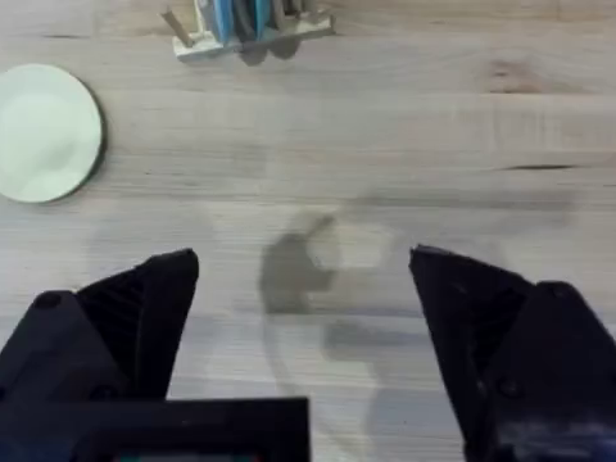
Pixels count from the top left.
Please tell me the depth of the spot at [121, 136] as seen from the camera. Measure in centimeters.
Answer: Approx. 38.8 cm.
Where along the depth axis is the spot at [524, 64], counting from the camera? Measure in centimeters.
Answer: Approx. 37.0 cm.
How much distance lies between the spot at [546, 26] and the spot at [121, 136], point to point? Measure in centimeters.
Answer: Approx. 35.3 cm.
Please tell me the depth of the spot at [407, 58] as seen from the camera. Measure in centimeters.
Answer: Approx. 37.5 cm.
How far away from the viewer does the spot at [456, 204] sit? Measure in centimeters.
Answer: Approx. 37.4 cm.
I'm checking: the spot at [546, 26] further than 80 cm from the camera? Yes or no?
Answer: No.
